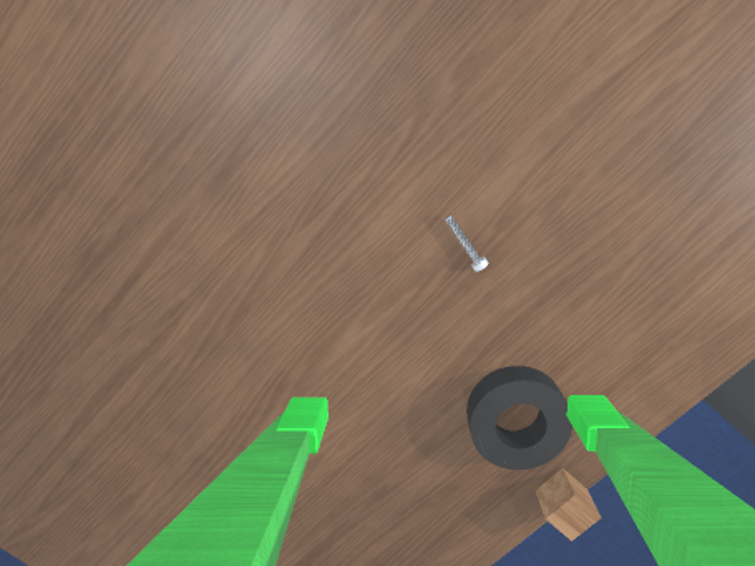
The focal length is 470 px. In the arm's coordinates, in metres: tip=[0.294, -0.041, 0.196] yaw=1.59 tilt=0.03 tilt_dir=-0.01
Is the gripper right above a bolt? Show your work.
Bolt: pixel (467, 246)
Where the gripper would land: (429, 271)
Error right in the image ≈ 0.022 m
Error up in the image ≈ 0.017 m
Image right, in the arm's axes = (cos(yaw), sin(yaw)) = (cos(1.59), sin(1.59)) = (-0.019, 1.000)
Image up, in the arm's axes = (-sin(yaw), cos(yaw)) = (-1.000, -0.019)
Move = error right × image right + error up × image up = 0.022 × (-0.019, 1.000) + 0.017 × (-1.000, -0.019) = (-0.017, 0.022) m
New position = tip + move = (0.294, -0.041) + (-0.017, 0.022) = (0.277, -0.019) m
Length of the move = √((-0.017)² + 0.022²) = 0.028 m
Lined up (within 0.02 m)? 0.028 ≥ 0.02, so no
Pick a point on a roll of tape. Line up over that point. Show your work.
Roll of tape: pixel (528, 439)
Where the gripper would land: (429, 271)
Error right in the image ≈ 0.063 m
Error up in the image ≈ -0.110 m
Image right, in the arm's axes = (cos(yaw), sin(yaw)) = (cos(1.59), sin(1.59)) = (-0.019, 1.000)
Image up, in the arm's axes = (-sin(yaw), cos(yaw)) = (-1.000, -0.019)
Move = error right × image right + error up × image up = 0.063 × (-0.019, 1.000) + (-0.110) × (-1.000, -0.019) = (0.109, 0.065) m
New position = tip + move = (0.294, -0.041) + (0.109, 0.065) = (0.403, 0.024) m
Length of the move = √(0.109² + 0.065²) = 0.127 m
Lined up already (within 0.02 m)? 0.127 ≥ 0.02, so no
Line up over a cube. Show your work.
Cube: pixel (568, 505)
Where the gripper would land: (429, 271)
Error right in the image ≈ 0.087 m
Error up in the image ≈ -0.150 m
Image right, in the arm's axes = (cos(yaw), sin(yaw)) = (cos(1.59), sin(1.59)) = (-0.019, 1.000)
Image up, in the arm's axes = (-sin(yaw), cos(yaw)) = (-1.000, -0.019)
Move = error right × image right + error up × image up = 0.087 × (-0.019, 1.000) + (-0.150) × (-1.000, -0.019) = (0.148, 0.090) m
New position = tip + move = (0.294, -0.041) + (0.148, 0.090) = (0.442, 0.049) m
Length of the move = √(0.148² + 0.090²) = 0.173 m
Lined up already (within 0.02 m)? 0.173 ≥ 0.02, so no
